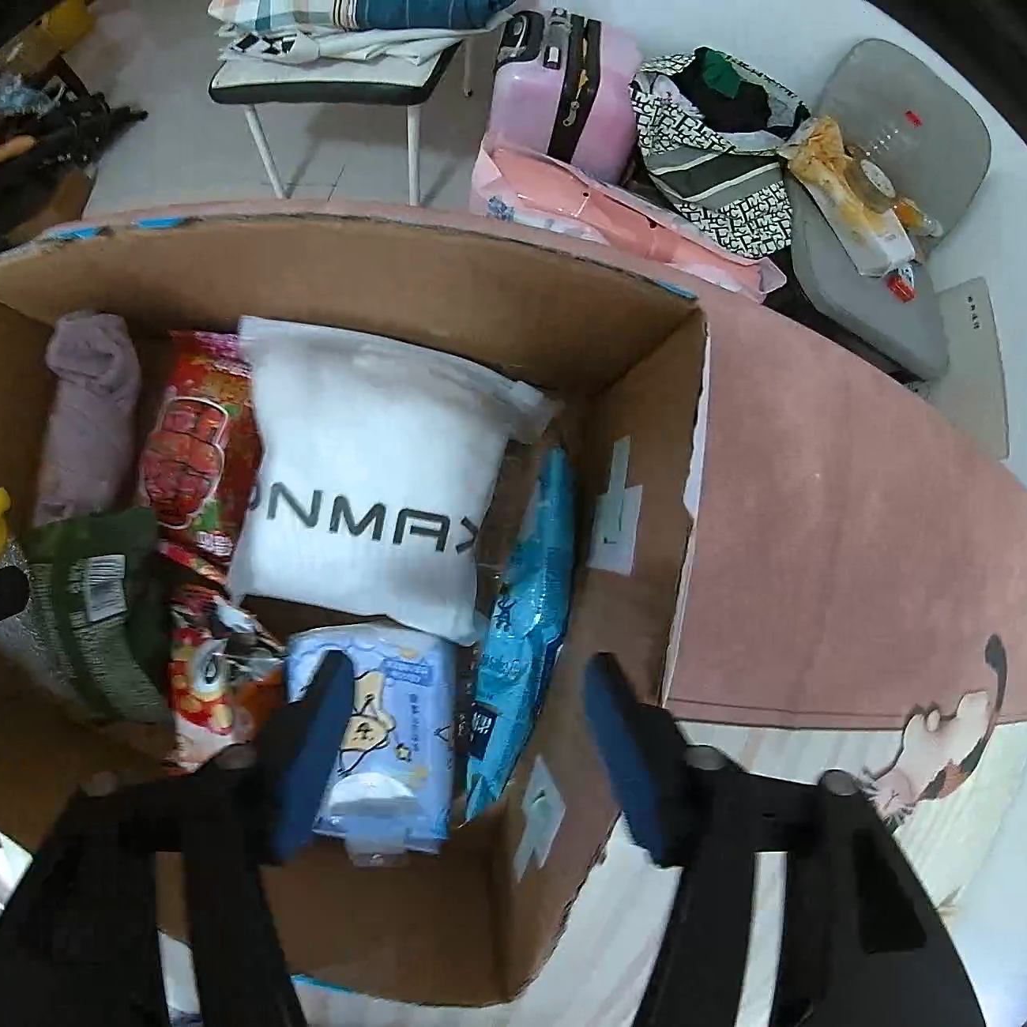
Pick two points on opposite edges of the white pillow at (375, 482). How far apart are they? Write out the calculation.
Actual size ≈ 10.6 cm
Opposite edges: (350, 612), (403, 342)
Size in the image = √((403 - 350)² + (612 - 342)²) = 275 px
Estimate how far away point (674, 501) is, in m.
0.129
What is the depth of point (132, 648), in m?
0.187
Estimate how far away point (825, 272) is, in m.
0.535
